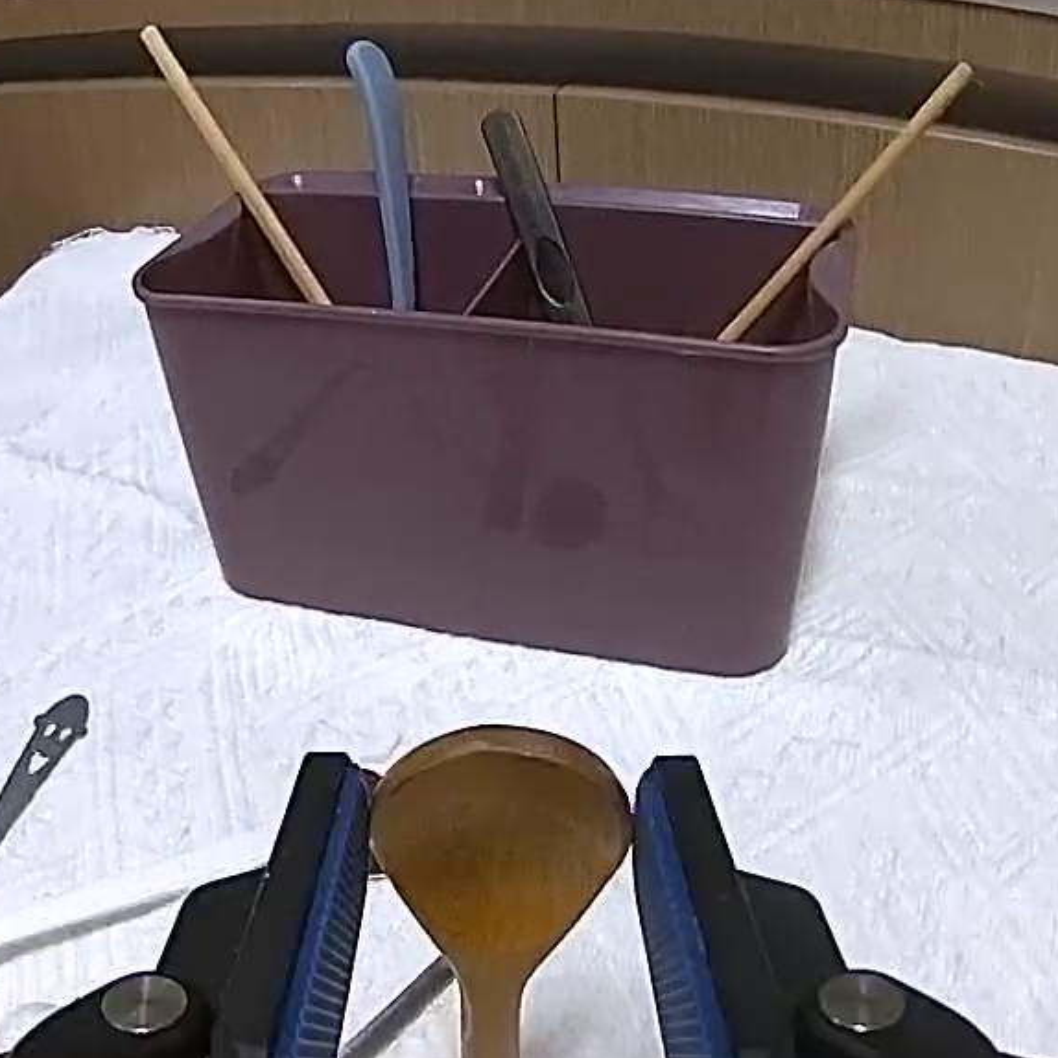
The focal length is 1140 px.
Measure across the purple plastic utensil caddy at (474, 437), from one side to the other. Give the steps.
True size ≈ 12.8 cm
Opposite edges: (451, 632), (502, 206)
Apparent size = √((502 - 451)² + (632 - 206)²) = 429 px
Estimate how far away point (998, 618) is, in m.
0.318
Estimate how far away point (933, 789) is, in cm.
27.2
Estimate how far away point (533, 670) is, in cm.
32.1
